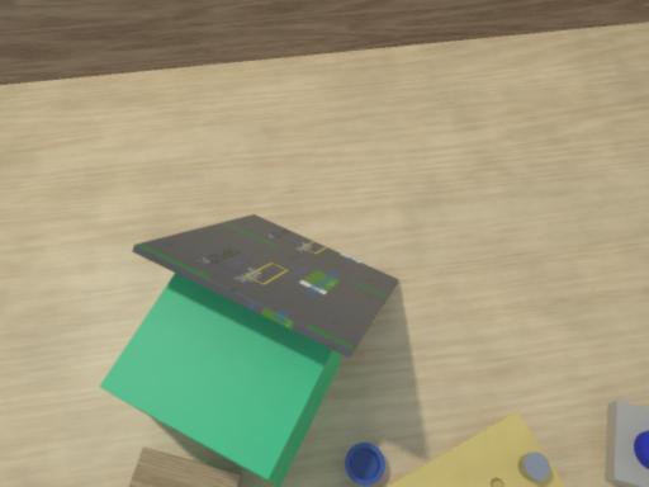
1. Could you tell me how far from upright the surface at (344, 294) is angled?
38°
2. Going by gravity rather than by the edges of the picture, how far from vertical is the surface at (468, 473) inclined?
90°
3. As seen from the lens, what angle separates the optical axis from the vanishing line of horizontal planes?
64°
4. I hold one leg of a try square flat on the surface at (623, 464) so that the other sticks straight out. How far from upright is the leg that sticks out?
1°
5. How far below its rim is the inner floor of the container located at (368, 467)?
1 cm
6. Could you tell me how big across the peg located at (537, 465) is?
2 cm
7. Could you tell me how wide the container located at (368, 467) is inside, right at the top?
2 cm
